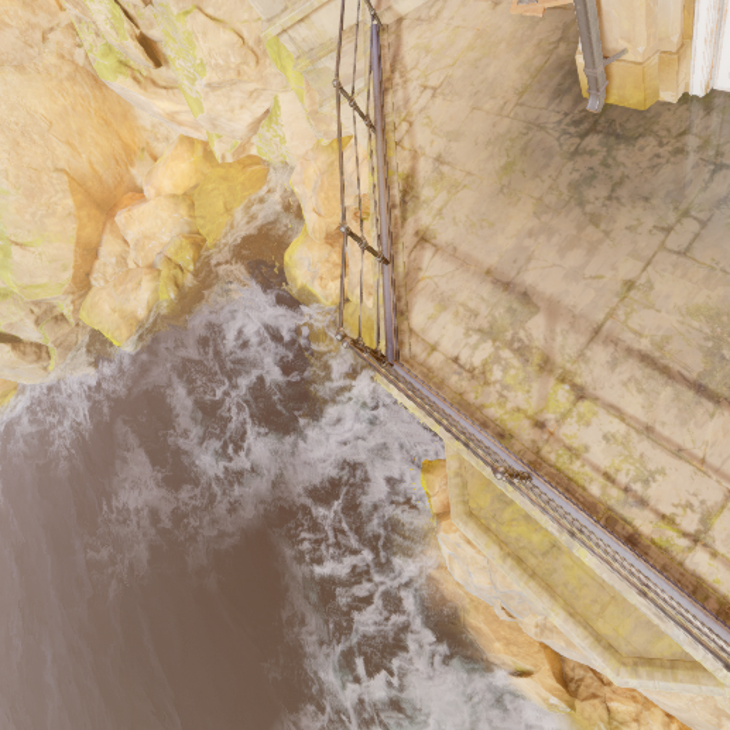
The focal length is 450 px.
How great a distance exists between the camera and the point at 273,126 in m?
18.8

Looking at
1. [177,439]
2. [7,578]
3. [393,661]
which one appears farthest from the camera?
[7,578]

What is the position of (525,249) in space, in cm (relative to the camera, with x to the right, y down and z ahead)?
(175, -126, 471)

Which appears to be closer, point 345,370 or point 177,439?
point 345,370

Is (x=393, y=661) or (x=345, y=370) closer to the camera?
(x=393, y=661)

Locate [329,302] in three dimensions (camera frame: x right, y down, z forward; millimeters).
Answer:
(-1257, -2356, 16775)

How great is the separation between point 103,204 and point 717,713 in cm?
2780

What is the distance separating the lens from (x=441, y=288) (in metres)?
5.17

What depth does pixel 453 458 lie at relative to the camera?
1030 centimetres

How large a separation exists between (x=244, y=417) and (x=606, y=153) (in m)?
17.0

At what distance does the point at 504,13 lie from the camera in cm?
570

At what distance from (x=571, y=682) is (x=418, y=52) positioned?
1281 centimetres

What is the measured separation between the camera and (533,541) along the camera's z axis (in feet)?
29.7

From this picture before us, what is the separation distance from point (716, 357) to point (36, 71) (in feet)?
79.5

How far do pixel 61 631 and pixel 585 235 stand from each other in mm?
26660

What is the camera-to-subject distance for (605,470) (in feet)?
12.5

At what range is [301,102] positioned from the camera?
51.0 ft

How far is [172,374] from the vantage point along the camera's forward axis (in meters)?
22.5

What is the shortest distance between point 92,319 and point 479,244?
2423cm

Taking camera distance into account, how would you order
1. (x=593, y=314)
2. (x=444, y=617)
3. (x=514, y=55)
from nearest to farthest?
(x=593, y=314)
(x=514, y=55)
(x=444, y=617)

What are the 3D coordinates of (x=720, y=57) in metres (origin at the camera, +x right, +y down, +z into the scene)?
(3.23, -2.79, 3.69)

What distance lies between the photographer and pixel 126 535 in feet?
69.5

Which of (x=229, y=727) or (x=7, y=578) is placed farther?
(x=7, y=578)
